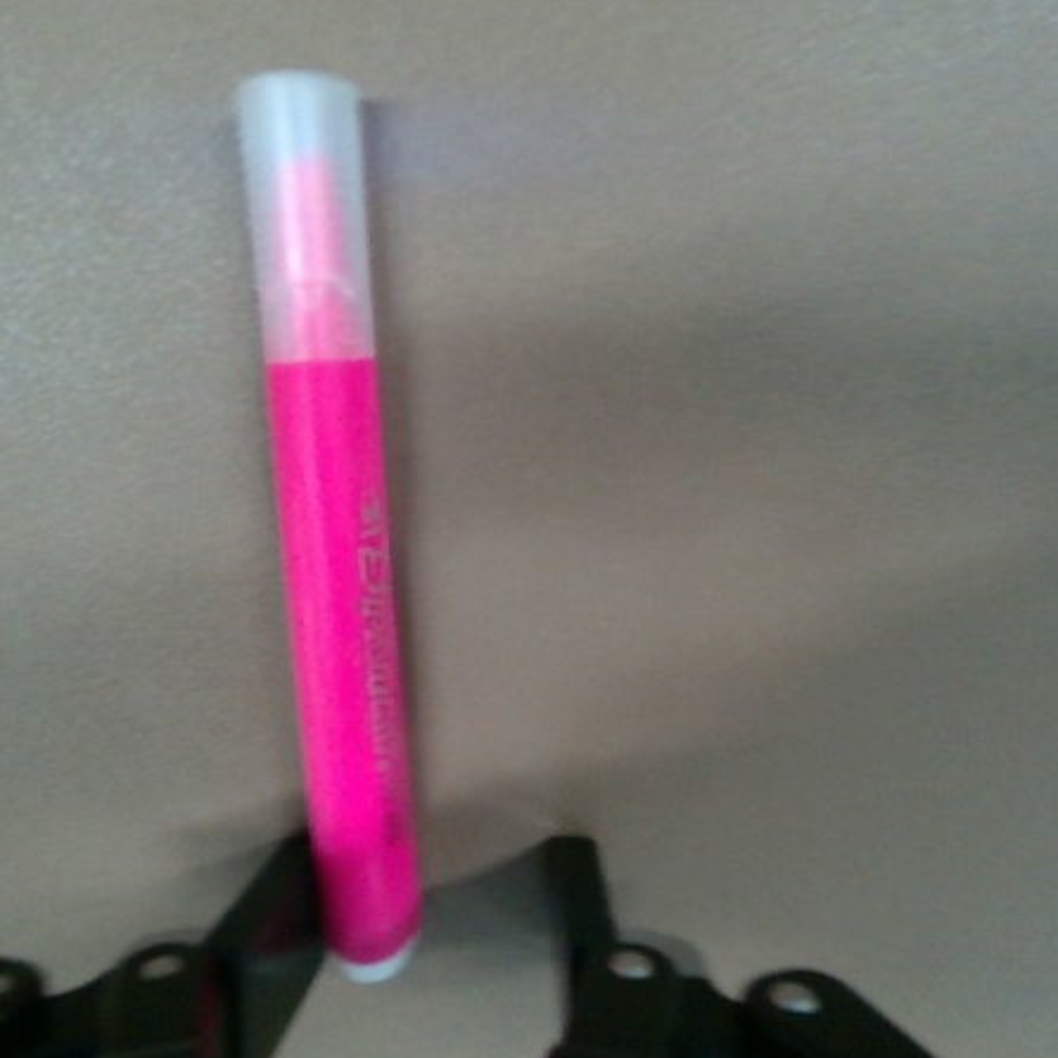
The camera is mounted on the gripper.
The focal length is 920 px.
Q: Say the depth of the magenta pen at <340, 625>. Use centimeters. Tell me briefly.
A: The magenta pen at <340, 625> lies at roughly 12.6 cm from the camera.
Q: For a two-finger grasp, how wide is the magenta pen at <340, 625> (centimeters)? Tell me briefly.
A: The span of the magenta pen at <340, 625> from edge to edge is 1.5 cm.
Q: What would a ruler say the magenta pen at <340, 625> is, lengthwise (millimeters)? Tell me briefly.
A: The object referred to as the magenta pen at <340, 625> is roughly 129 mm long.
